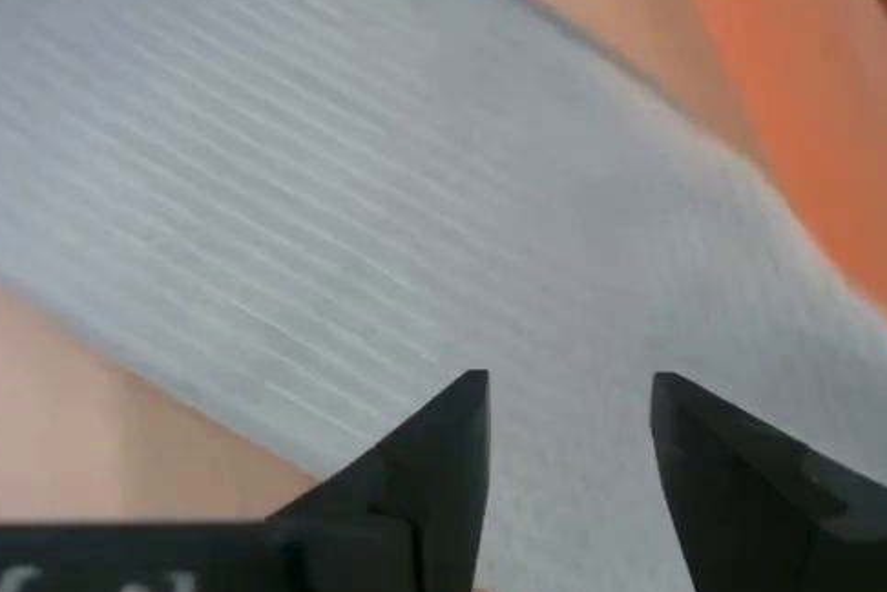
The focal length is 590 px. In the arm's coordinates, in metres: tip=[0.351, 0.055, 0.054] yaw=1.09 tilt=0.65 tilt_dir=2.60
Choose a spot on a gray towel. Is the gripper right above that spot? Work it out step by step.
Gray towel: at (322, 183)
Spot straight below the gripper: (553, 433)
Gap right in the picture: about -0.073 m
Gap up in the picture: about 0.075 m
Picture right, in the arm's axes = (cos(yaw), sin(yaw)) = (cos(1.09), sin(1.09)) = (0.462, 0.887)
Picture up, in the arm's axes = (-sin(yaw), cos(yaw)) = (-0.887, 0.462)
Move = gap right * picture right + gap up * picture up = -0.073 * (0.462, 0.887) + 0.075 * (-0.887, 0.462) = (-0.100, -0.030) m
New position = tip + move = (0.351, 0.055) + (-0.100, -0.030) = (0.251, 0.025) m
Distance to move = sqrt((-0.100)^2 + (-0.030)^2) = 0.104 m
Lined up (within 0.02 m)? 0.104 >= 0.02, so no
